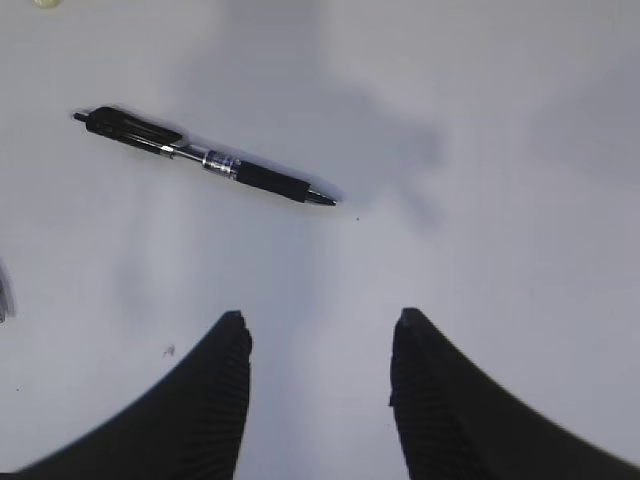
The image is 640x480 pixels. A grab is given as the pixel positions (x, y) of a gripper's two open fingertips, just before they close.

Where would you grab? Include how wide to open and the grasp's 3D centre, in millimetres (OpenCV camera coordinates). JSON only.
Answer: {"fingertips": [[197, 187], [215, 128]], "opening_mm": 33, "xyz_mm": [-63, -34, 265]}

